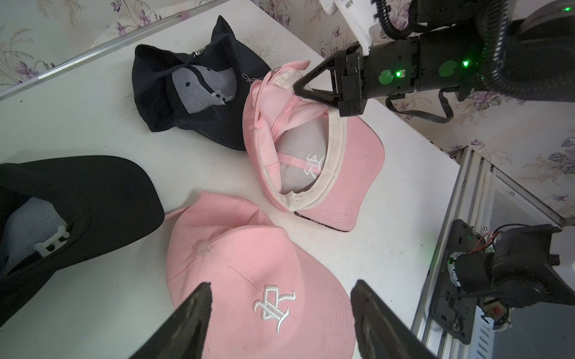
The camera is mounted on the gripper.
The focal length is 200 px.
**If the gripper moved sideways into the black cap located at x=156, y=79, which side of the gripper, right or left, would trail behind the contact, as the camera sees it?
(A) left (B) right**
B

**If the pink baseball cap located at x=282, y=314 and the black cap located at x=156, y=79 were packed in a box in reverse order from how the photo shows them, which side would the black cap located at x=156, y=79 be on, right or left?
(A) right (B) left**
A

